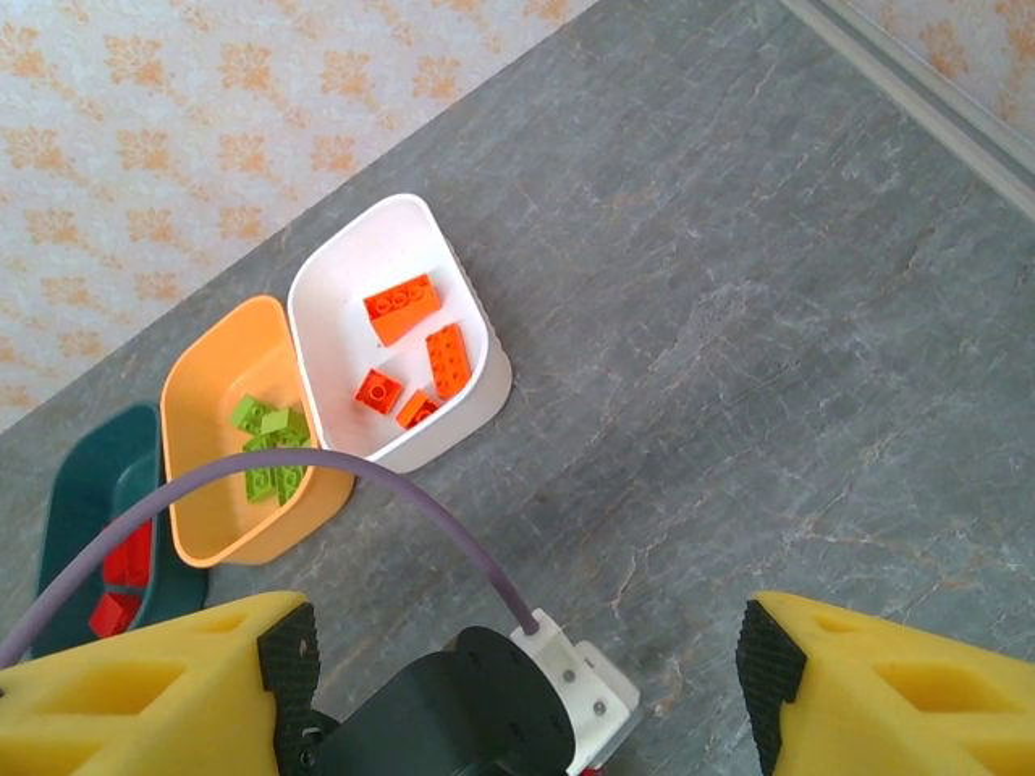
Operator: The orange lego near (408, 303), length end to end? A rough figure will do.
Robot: Judging from the image, the orange lego near (408, 303) is about 6 centimeters long.
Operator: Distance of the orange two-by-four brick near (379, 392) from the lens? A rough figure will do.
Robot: In this image, the depth of the orange two-by-four brick near (379, 392) is roughly 55 centimeters.
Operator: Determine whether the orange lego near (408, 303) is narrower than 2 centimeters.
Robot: no
